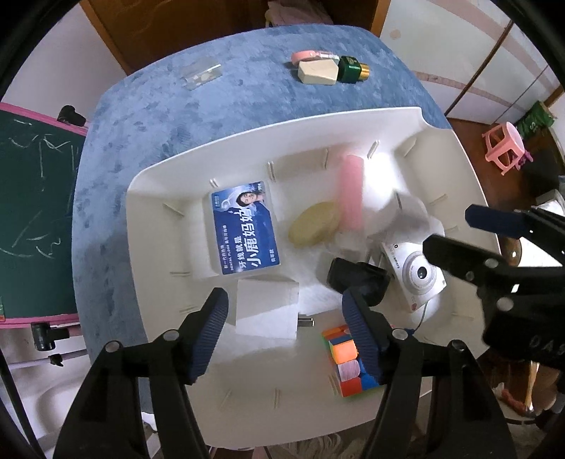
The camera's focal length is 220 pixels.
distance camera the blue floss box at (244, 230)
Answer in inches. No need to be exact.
7 in
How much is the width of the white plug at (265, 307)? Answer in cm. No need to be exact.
5 cm
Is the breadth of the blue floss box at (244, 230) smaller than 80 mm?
yes
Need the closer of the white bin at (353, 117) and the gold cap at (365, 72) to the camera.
the white bin
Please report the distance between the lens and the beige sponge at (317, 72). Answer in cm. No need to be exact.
23 cm
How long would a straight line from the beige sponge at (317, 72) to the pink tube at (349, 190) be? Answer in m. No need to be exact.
0.18 m
